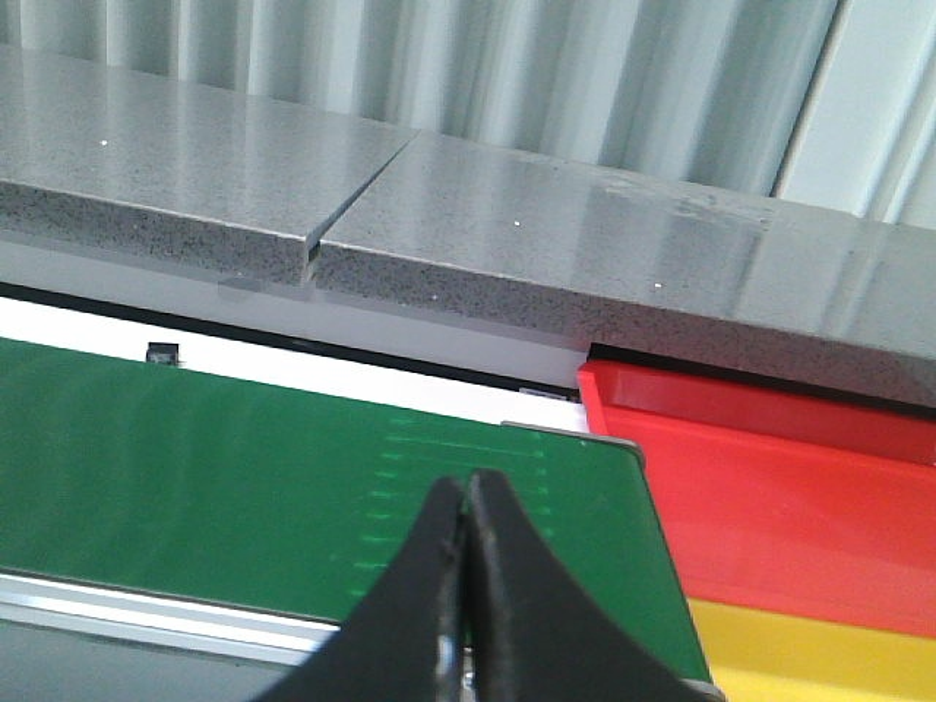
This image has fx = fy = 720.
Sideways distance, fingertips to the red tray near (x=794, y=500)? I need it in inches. Right: 8.6 in
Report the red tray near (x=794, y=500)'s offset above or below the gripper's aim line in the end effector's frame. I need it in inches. Down: 8.2 in
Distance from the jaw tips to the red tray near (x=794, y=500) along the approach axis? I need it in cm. Around 32.6 cm
